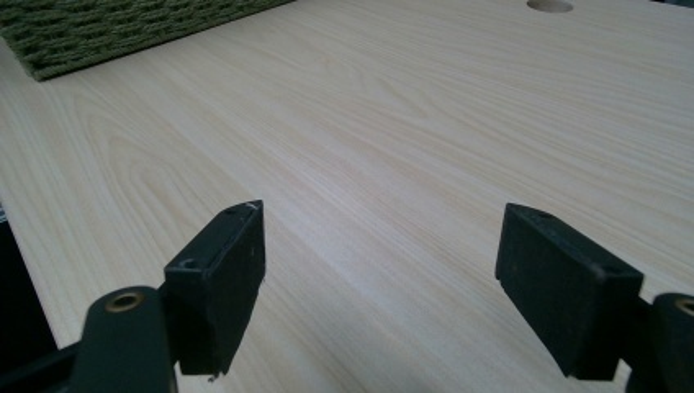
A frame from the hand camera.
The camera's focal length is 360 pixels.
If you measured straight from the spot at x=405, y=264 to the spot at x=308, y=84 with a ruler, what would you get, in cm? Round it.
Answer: 18 cm
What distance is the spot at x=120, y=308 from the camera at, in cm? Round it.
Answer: 6 cm
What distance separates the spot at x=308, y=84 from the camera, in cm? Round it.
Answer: 29 cm
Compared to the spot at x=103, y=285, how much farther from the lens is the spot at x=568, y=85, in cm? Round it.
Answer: 11 cm
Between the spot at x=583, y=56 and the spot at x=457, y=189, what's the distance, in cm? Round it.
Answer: 22 cm
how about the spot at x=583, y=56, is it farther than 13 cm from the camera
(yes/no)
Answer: yes
